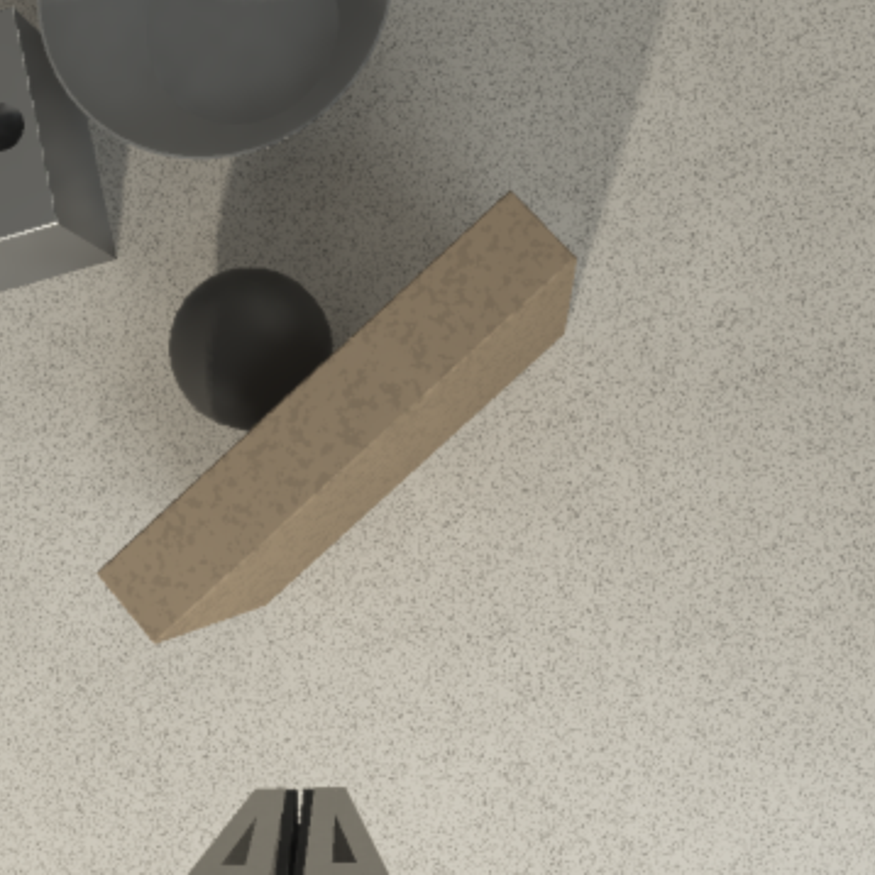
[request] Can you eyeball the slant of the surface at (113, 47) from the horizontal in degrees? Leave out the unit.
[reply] 52
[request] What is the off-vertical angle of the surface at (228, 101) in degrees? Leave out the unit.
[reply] 90
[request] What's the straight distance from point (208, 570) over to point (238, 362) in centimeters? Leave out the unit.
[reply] 10.4
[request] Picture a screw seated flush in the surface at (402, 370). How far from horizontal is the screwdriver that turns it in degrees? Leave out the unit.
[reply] 90
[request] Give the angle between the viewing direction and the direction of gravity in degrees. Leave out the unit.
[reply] 7
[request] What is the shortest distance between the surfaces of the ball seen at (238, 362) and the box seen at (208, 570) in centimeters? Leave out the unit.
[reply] 1.6
